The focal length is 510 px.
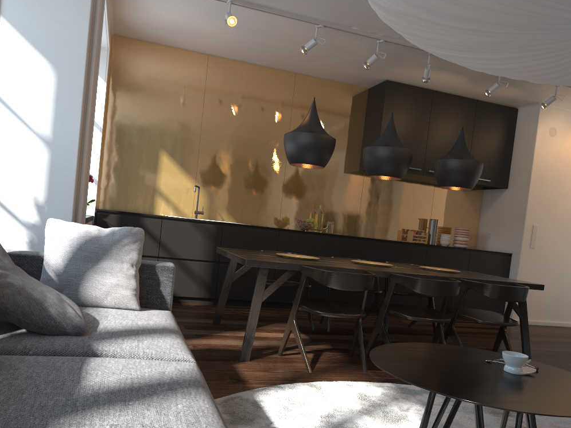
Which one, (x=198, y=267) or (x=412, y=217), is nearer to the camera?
(x=198, y=267)

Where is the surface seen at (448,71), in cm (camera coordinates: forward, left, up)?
(567, -178, 155)

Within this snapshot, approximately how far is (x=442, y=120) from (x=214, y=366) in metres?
4.61

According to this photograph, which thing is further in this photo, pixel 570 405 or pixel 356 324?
pixel 356 324

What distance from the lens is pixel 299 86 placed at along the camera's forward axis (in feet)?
20.8

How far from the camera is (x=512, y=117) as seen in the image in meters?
6.76

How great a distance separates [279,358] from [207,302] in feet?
6.72

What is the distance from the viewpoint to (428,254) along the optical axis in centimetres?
614

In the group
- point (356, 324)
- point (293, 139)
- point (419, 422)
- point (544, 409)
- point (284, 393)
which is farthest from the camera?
point (293, 139)

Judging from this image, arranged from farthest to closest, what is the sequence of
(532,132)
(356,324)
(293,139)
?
(532,132), (293,139), (356,324)

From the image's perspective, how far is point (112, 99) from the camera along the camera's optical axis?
5.68 meters

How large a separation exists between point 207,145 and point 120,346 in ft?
14.4

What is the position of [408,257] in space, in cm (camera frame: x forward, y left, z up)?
(606, -148, -53)

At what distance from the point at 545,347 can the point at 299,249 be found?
106 inches

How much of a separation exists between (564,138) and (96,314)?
249 inches

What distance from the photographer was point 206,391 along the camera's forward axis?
4.91 feet

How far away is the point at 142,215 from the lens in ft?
16.8

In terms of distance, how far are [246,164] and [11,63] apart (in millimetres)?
3487

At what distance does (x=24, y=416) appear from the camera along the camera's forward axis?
1.10 m

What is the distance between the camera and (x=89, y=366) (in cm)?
150

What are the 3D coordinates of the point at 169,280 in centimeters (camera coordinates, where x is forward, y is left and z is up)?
(271, 63, -36)

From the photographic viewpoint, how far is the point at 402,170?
4145 millimetres

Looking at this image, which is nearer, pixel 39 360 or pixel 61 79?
pixel 39 360
